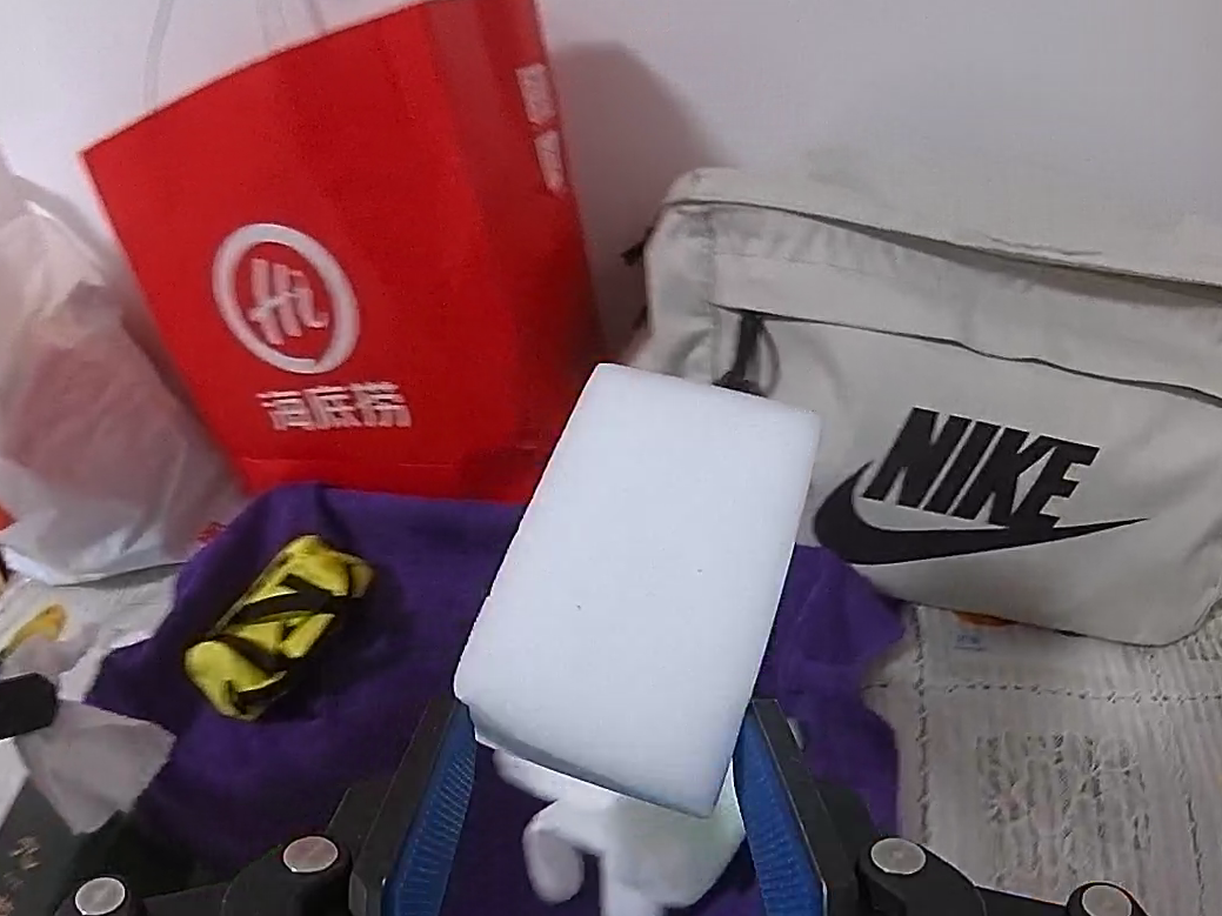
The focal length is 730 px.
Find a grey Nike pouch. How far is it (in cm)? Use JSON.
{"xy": [1062, 399], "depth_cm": 24.0}
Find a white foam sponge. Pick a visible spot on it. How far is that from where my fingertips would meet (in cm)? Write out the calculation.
Where the fingertips would meet: pixel (609, 733), depth ≈ 12.9 cm
White foam sponge: pixel (625, 622), depth ≈ 11.5 cm
Ahead = object depth − fingertip depth = 11.5 − 12.9 = -1.4 cm
Right of the fingertips ≈ 0.2 cm
Down from the fingertips ≈ -2.2 cm
Straight-line distance = √(ahead² + right² + down²) = √((-1.4)² + 0.2² + (-2.2)²) = 2.6 cm
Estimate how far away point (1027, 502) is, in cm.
25.5
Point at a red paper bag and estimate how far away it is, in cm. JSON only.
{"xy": [351, 229], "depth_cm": 28.3}
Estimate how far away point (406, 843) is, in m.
0.07
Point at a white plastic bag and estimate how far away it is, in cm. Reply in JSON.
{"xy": [95, 483], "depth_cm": 36.9}
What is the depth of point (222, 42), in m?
0.33
